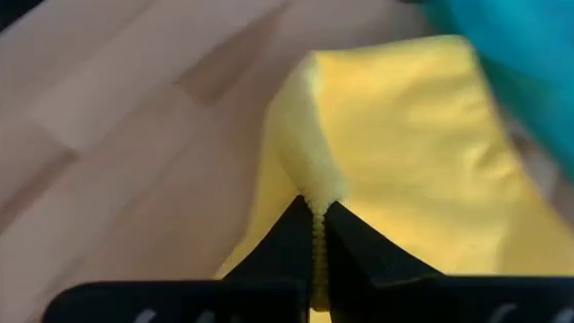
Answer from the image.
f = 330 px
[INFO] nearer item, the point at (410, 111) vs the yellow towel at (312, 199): The yellow towel at (312, 199)
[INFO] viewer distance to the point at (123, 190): 190 mm
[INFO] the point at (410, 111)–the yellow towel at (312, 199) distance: 131 mm
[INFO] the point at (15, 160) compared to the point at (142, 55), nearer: The point at (15, 160)
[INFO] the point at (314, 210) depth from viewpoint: 94 mm
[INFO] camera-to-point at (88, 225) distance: 182 mm
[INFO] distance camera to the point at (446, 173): 202 mm
